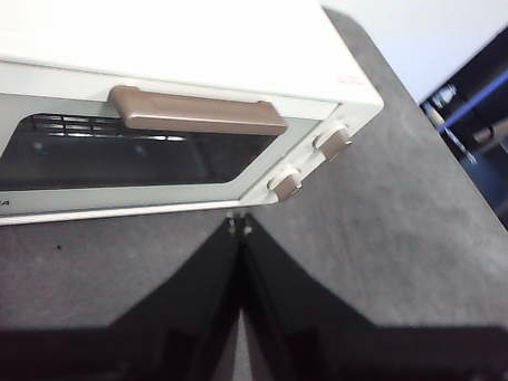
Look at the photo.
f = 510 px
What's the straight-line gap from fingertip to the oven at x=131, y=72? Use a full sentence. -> The gap from the gripper tips to the oven at x=131, y=72 is around 19.9 cm.
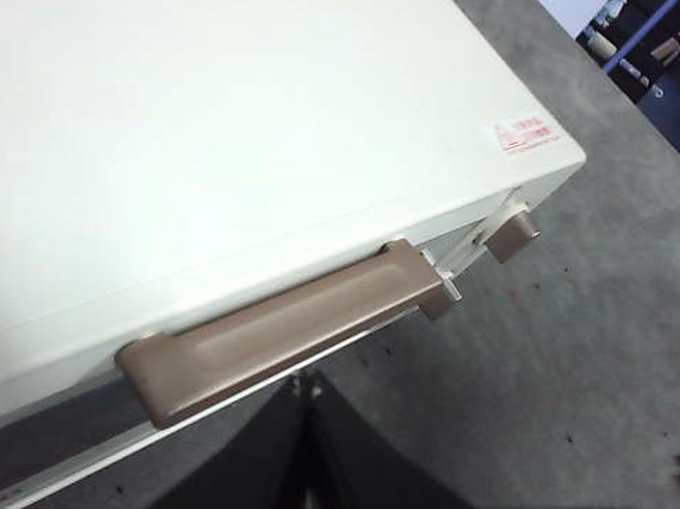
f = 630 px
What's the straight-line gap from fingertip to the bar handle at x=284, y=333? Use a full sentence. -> The gap from the gripper tips to the bar handle at x=284, y=333 is around 9.9 cm.
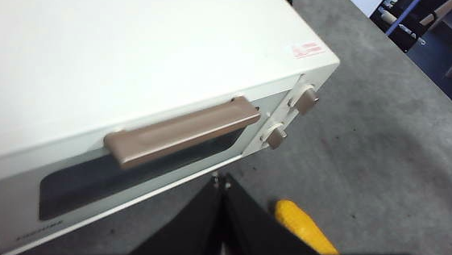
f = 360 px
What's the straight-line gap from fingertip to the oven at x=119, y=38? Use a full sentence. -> The gap from the gripper tips to the oven at x=119, y=38 is around 22.4 cm.
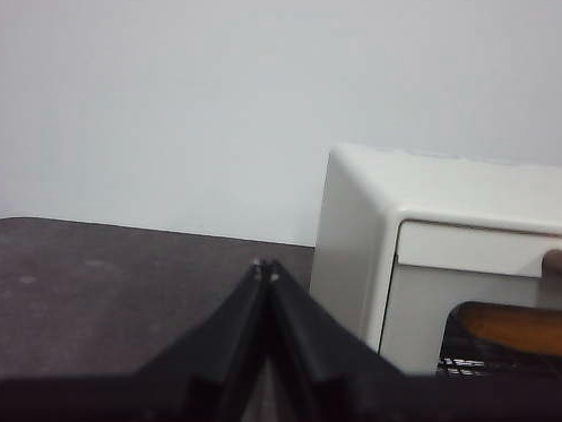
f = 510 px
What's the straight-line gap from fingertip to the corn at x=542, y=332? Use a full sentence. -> The gap from the gripper tips to the corn at x=542, y=332 is around 27.2 cm.
